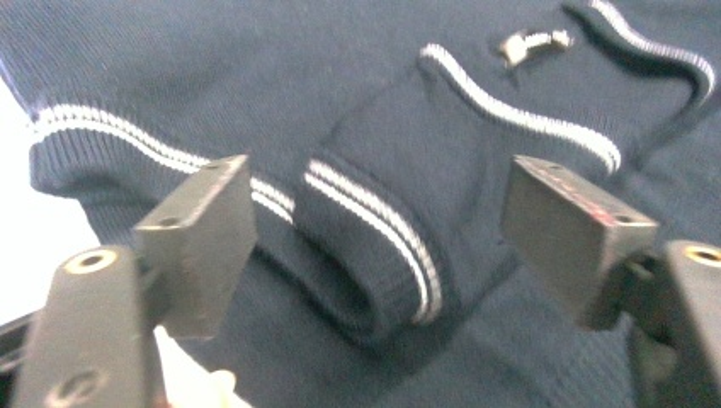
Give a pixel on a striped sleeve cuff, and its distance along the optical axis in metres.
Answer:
(381,255), 0.123 metres

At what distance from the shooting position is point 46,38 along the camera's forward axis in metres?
0.14

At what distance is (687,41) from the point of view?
0.27 metres

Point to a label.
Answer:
(531,43)

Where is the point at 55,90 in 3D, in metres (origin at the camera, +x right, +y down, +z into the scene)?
(-0.105, -0.039, 0.127)

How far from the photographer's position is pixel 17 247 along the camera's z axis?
11.9 cm

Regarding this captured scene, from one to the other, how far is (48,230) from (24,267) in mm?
15

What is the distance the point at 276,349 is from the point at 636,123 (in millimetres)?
213

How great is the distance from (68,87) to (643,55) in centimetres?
30.9

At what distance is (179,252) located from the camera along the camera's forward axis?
0.07 meters

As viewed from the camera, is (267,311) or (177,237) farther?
(267,311)

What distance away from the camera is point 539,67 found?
21.6cm

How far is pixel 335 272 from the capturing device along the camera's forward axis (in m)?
0.12

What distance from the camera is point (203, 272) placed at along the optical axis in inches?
3.00

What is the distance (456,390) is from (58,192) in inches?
5.71

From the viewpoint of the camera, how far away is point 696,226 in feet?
0.56

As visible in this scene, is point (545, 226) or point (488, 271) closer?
point (545, 226)

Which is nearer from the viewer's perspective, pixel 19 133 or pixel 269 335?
pixel 269 335

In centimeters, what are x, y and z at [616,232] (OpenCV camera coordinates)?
(5.0, 0.6, 7.1)
